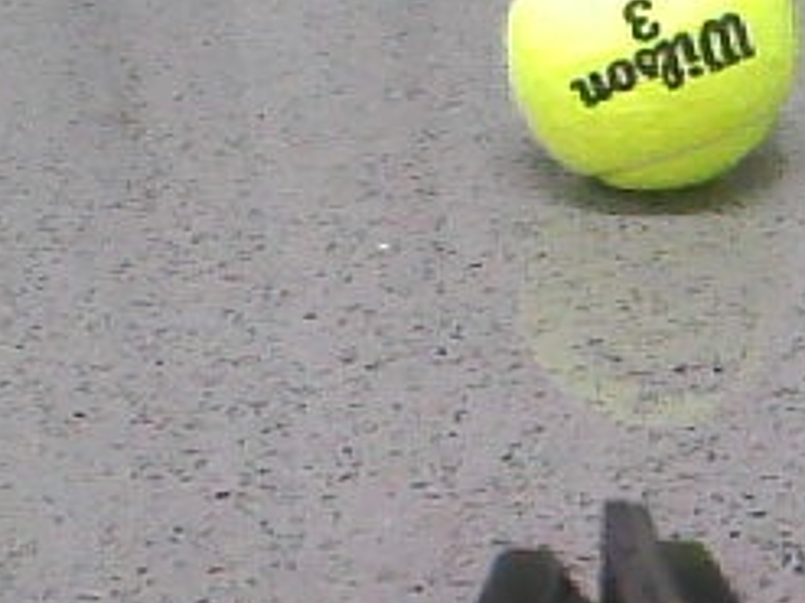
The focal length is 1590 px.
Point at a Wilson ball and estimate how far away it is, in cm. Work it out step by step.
Pixel: (650, 34)
Edge pixels: (506, 42), (796, 42)
Span in the image = 796 - 506 = 290 px
Real span ≈ 6.8 cm
Depth = focal length · real span / span in the image = 1590 · 6.8 / 290 = 37.3 cm
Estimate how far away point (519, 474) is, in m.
0.28
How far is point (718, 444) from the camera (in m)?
0.29
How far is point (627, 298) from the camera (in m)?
0.34
